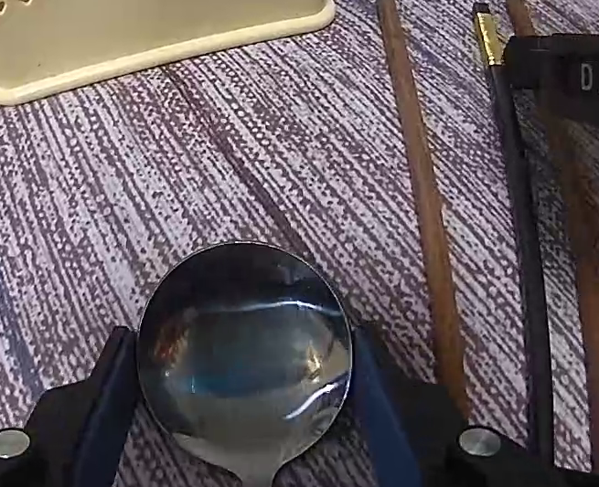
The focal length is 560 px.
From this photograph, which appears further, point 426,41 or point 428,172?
point 426,41

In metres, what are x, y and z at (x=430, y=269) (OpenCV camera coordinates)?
(0.034, 0.007, 0.142)

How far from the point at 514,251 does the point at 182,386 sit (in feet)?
0.312

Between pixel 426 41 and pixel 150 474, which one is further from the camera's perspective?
pixel 426 41

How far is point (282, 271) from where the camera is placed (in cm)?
12.0

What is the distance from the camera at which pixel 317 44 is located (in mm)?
193

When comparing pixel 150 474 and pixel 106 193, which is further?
pixel 106 193

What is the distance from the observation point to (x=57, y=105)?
16.8cm

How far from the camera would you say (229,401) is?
113mm

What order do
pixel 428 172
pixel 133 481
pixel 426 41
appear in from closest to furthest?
pixel 133 481 → pixel 428 172 → pixel 426 41

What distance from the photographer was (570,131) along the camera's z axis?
176 mm

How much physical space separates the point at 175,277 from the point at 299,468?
0.164 ft

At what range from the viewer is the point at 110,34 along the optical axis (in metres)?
0.167

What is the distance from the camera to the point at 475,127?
0.174 m

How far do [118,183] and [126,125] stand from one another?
23mm

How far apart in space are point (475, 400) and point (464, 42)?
0.136 meters

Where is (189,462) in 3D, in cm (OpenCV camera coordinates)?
(-2.3, 4.9, 11.5)

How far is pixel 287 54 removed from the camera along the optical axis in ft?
0.617

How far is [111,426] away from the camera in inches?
3.69

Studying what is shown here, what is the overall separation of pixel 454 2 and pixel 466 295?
13.7 cm

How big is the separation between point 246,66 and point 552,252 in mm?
116

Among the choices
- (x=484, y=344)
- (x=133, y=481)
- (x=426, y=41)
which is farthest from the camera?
(x=426, y=41)

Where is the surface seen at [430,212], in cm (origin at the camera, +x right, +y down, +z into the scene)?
(3.5, -0.8, 14.9)
